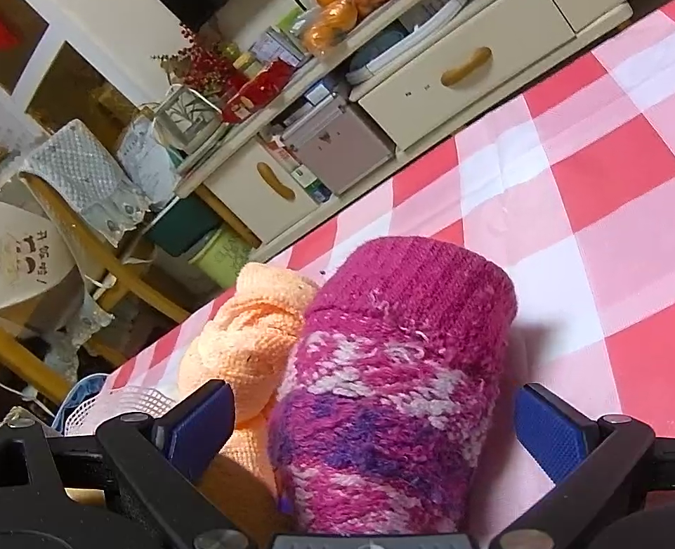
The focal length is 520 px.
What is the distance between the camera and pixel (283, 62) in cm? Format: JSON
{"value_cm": 124}
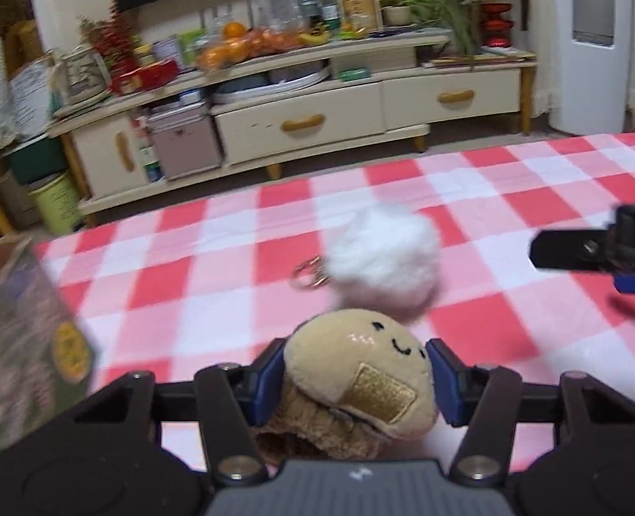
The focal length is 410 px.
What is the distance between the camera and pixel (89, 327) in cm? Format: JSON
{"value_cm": 27}
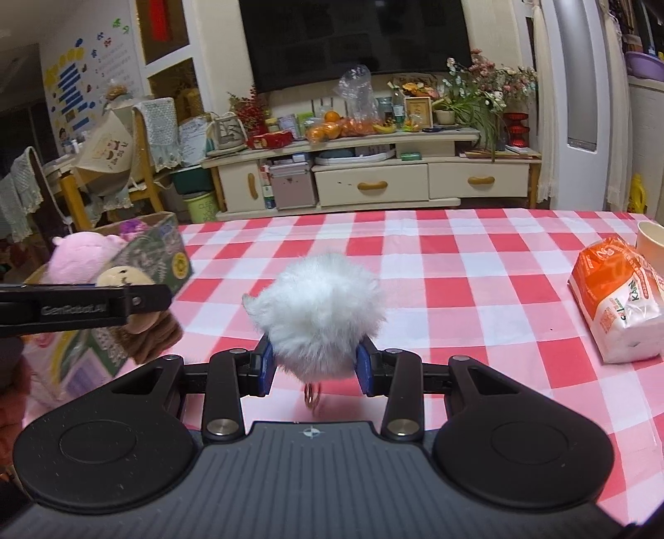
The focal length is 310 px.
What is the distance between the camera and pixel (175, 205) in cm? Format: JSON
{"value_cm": 191}
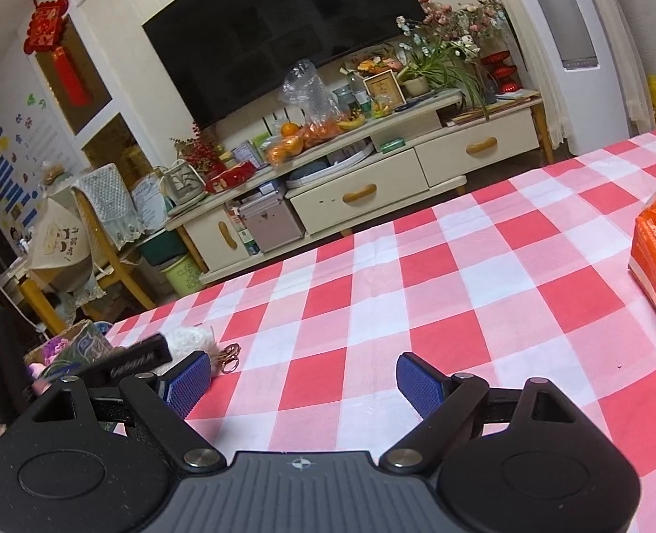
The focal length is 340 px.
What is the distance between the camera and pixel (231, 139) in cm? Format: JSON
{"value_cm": 155}
